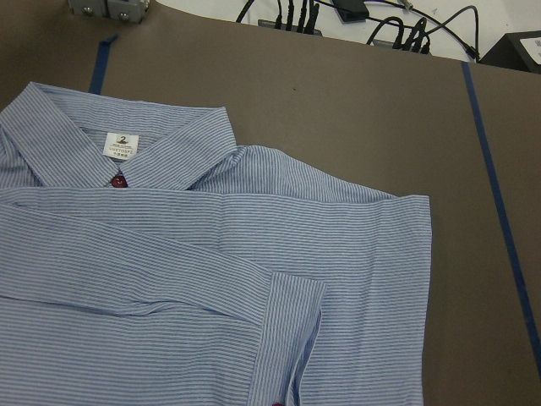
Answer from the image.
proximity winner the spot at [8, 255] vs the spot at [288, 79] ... the spot at [8, 255]
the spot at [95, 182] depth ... 31.5 cm
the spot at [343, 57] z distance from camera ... 43.6 cm
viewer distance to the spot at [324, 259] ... 33.5 cm
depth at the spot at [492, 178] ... 41.4 cm
